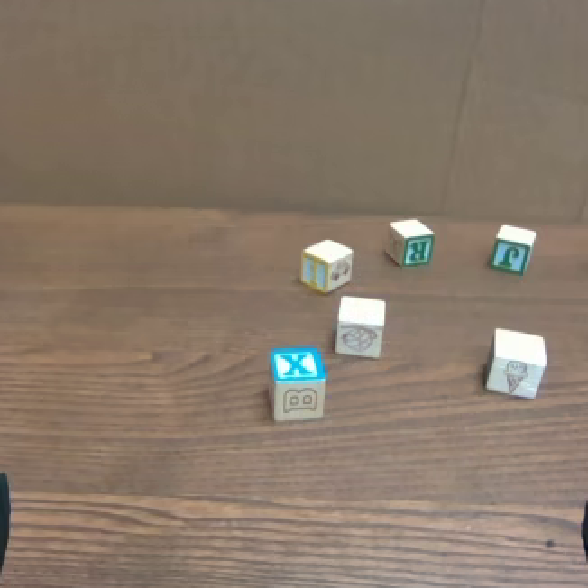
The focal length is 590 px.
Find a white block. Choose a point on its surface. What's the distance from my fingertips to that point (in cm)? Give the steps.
Where the fingertips would meet: pixel (270, 499), depth: about 9.5 cm
White block: pixel (359, 311), depth: about 39.8 cm
Ahead = object depth - fingertip depth = 39.8 - 9.5 = 30.3 cm
Right of the fingertips: about 5.7 cm
Down from the fingertips: about -2.1 cm
Straight-line distance = sqrt(ahead^2 + right^2 + down^2) = sqrt(30.3^2 + 5.7^2 + (-2.1)^2) = 30.9 cm
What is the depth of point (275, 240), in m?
0.556
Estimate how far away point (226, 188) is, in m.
0.625
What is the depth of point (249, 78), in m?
0.565
